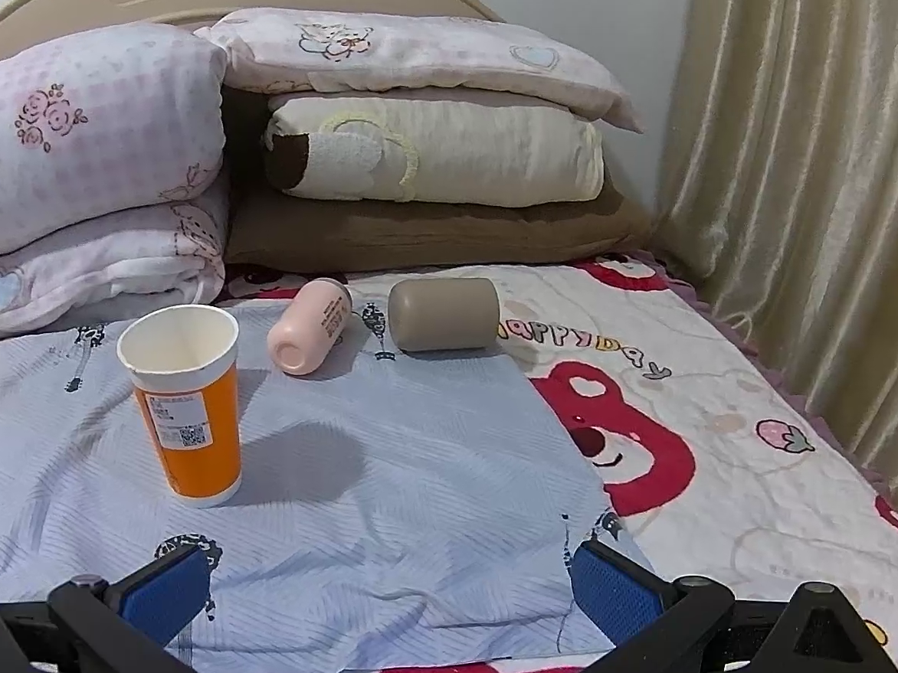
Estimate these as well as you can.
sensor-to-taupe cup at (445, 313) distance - 56.9 cm
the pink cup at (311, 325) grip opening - 6.1 cm
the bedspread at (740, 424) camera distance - 58.0 cm
